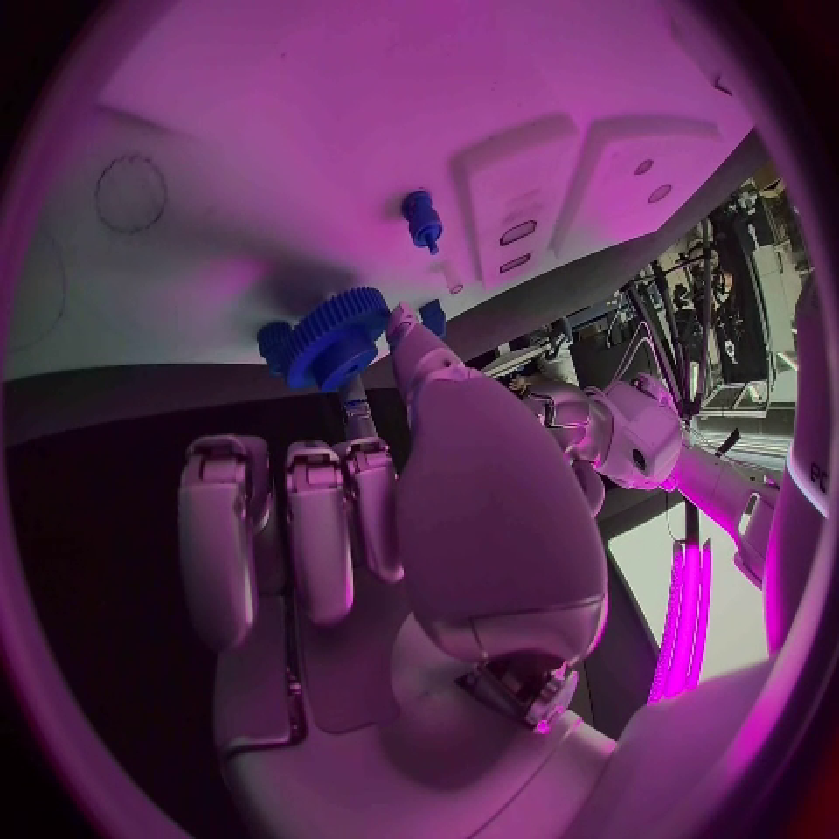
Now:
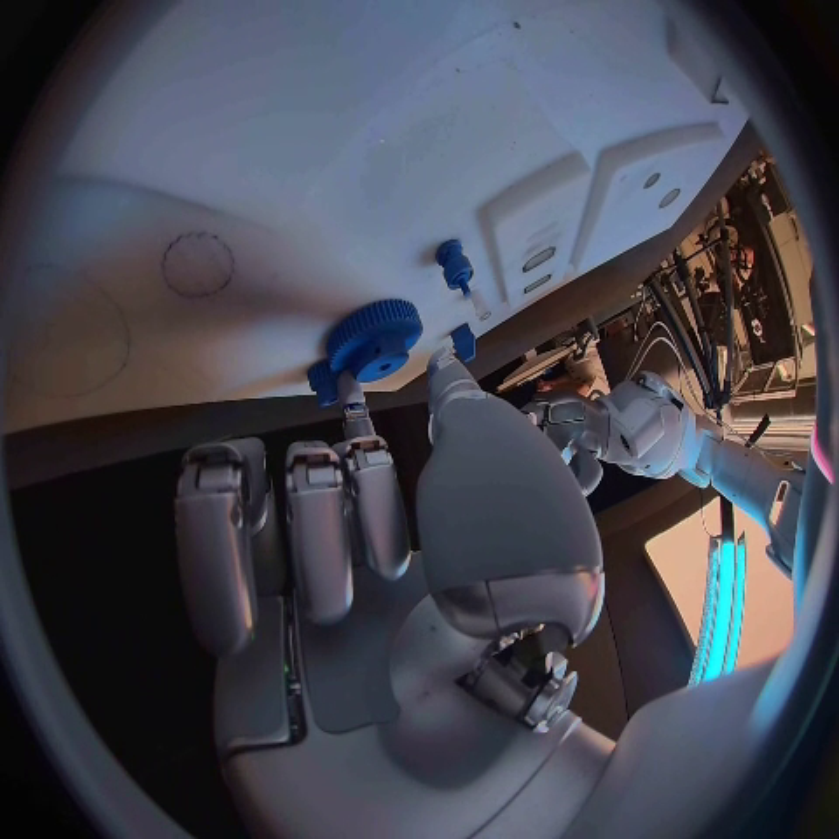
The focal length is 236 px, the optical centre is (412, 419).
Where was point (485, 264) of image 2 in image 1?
[458, 230]
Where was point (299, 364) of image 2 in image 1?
[247, 325]
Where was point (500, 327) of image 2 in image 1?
[473, 312]
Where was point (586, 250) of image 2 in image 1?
[568, 234]
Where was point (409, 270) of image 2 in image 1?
[371, 224]
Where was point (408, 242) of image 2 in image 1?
[368, 185]
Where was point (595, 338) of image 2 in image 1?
[568, 340]
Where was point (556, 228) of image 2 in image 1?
[539, 198]
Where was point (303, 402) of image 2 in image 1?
[253, 372]
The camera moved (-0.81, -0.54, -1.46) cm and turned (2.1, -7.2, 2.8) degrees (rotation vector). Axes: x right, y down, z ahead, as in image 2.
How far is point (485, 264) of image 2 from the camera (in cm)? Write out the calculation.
Match in image 1: (458, 230)
Lens distortion: too large to triangulate
Depth by eye ≈ 12.2 cm
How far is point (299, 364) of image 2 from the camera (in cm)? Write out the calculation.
Match in image 1: (247, 325)
Lens distortion: too large to triangulate
Depth by eye ≈ 13.3 cm
